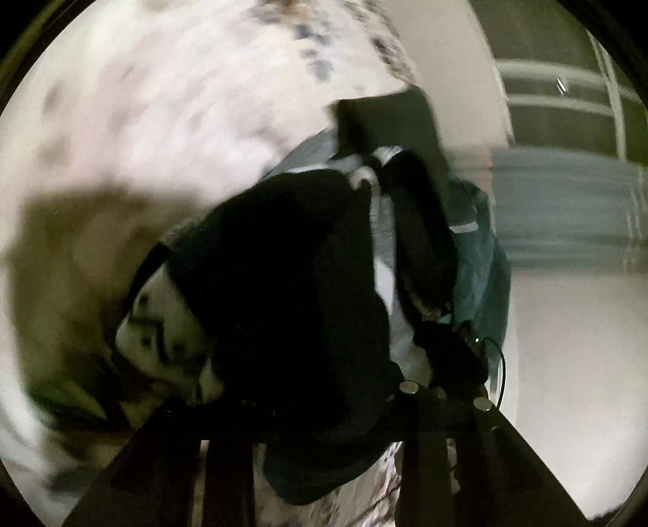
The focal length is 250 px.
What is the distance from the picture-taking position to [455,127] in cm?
109.1

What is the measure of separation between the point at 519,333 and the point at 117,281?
1.546 metres

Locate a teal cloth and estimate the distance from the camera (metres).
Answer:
(478, 259), 0.696 metres

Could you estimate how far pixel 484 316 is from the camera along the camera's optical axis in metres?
0.787

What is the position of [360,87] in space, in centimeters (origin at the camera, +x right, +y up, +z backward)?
(5.4, 29.6, -31.1)

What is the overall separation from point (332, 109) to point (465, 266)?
63.0 cm

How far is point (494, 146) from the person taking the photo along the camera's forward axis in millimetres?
1050

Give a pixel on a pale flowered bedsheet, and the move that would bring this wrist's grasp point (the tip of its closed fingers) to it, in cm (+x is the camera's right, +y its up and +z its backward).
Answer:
(162, 101), offset (-8.7, 12.6, 4.5)

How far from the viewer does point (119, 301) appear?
0.264ft

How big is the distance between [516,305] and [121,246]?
168.7 cm

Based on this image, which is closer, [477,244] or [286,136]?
[286,136]

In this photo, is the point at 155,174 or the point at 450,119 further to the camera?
the point at 450,119

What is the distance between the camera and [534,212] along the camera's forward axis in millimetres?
1082

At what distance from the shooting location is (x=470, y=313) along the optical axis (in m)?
0.736

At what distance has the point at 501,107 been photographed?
34.95 inches

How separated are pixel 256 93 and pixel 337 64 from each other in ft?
0.635

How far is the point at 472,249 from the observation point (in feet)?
2.170

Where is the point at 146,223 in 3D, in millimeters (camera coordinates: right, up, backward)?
(-84, 23, -92)

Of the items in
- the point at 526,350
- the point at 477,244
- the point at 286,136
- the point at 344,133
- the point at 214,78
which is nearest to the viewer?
the point at 214,78
